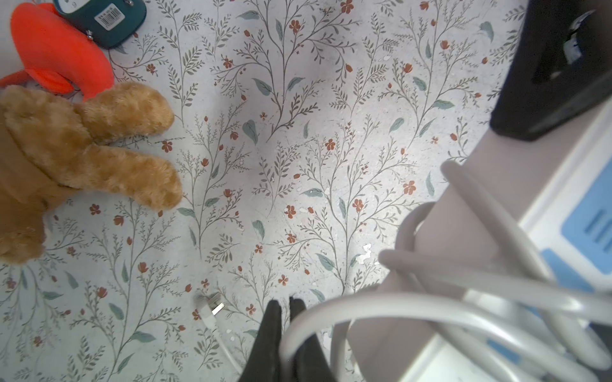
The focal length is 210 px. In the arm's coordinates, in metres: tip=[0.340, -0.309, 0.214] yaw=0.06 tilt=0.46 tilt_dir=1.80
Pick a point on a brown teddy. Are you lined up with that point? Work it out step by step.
Brown teddy: at (54, 161)
Spot straight below the gripper: (303, 223)
Offset right in the image: about -0.251 m
Offset up in the image: about 0.074 m
Image right, in the arm's axes = (cos(yaw), sin(yaw)) = (cos(0.06), sin(0.06)) = (0.998, 0.060)
Image up, in the arm's axes = (-sin(yaw), cos(yaw)) = (-0.060, 0.998)
Move = offset right * image right + offset up * image up = -0.251 * (0.998, 0.060) + 0.074 * (-0.060, 0.998) = (-0.255, 0.059) m
New position = tip + move = (0.340, -0.309) + (-0.255, 0.059) = (0.085, -0.250) m
Length of the move = sqrt((-0.255)^2 + 0.059^2) = 0.262 m
Lined up (within 0.02 m)? 0.262 >= 0.02, so no
